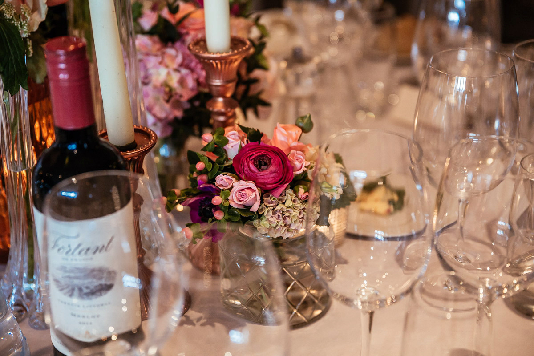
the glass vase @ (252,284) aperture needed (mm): 88
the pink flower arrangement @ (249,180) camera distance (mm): 629
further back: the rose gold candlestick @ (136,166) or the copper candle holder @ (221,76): copper candle holder
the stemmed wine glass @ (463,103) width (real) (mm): 99
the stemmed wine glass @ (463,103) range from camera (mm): 674
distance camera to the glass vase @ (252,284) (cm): 56.3
